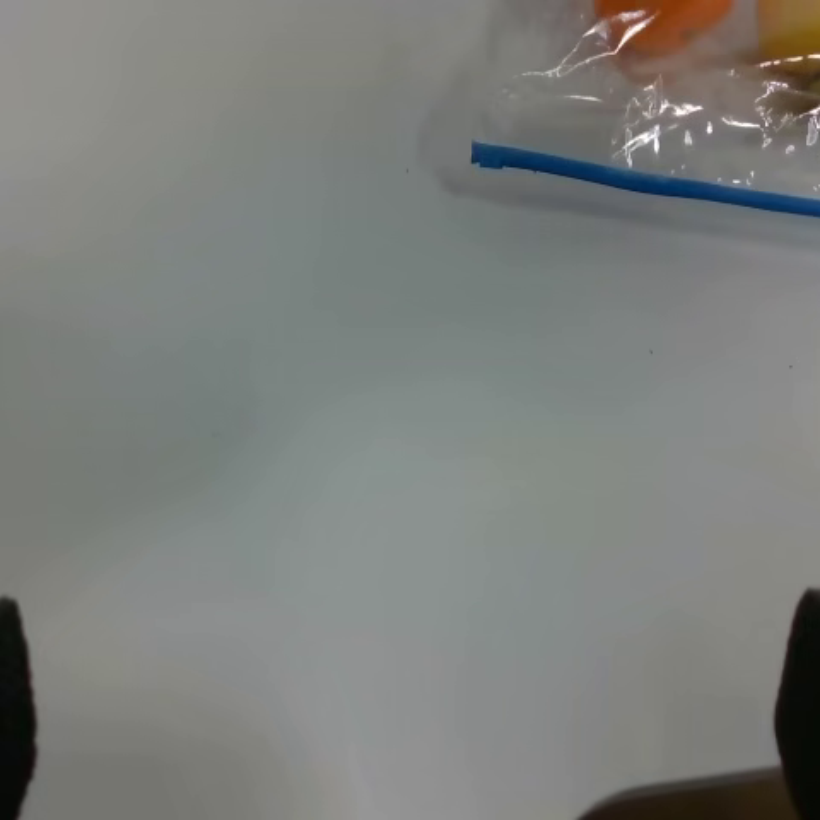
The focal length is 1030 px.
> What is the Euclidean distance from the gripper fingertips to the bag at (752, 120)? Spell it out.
Seventeen inches.
